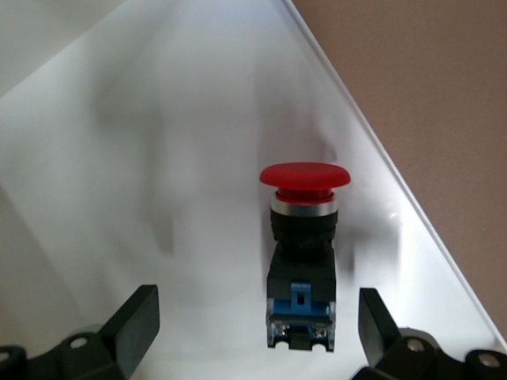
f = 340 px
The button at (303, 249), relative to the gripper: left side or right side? right
